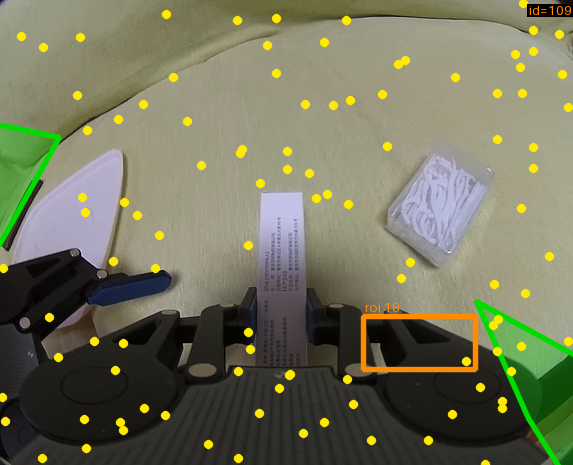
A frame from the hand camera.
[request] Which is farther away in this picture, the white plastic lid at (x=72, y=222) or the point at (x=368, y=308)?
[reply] the white plastic lid at (x=72, y=222)
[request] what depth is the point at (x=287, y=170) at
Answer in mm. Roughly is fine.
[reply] ~238mm
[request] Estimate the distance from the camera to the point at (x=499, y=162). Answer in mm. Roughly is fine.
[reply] ~187mm
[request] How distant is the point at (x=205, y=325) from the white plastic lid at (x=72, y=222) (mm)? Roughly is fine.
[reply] ~310mm
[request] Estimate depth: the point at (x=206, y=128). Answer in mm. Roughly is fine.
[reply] ~293mm
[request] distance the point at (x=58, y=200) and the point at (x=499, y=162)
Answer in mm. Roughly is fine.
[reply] ~573mm
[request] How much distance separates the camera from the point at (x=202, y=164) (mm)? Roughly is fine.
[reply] ~263mm
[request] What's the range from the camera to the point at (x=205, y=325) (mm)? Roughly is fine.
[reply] ~82mm
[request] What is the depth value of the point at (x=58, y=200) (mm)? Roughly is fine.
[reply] ~315mm
